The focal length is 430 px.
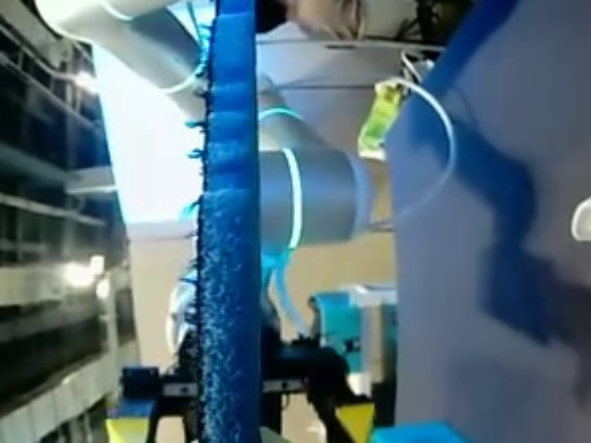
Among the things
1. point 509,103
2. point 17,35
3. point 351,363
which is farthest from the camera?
point 17,35

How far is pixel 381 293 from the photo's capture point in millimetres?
1795

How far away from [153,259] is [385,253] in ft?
4.454

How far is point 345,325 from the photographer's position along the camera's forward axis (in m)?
1.721

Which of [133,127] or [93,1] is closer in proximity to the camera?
[93,1]

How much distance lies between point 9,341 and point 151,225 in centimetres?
367.0

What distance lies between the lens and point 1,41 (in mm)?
4243

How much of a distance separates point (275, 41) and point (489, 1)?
158.4 cm

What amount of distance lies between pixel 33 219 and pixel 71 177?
0.992 m

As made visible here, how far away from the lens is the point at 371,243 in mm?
2445

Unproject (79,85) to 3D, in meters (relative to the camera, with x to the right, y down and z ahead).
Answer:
(-3.436, -2.329, 6.045)

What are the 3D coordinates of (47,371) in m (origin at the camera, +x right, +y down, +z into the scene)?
(-3.418, 2.038, 4.872)

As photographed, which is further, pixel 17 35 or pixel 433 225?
pixel 17 35

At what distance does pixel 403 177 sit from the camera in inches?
37.68

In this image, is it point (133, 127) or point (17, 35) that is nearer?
point (133, 127)

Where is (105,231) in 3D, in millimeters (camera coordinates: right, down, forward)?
(-3235, 125, 6739)

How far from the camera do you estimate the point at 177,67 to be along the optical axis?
0.520m

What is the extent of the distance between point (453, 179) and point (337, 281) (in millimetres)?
1794

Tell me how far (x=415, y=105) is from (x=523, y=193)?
1.390 feet

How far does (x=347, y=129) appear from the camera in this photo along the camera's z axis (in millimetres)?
2262

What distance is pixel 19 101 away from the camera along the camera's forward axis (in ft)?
15.307

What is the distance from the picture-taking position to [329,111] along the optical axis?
2.245 m

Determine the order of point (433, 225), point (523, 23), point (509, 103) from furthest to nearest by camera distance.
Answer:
point (433, 225)
point (509, 103)
point (523, 23)
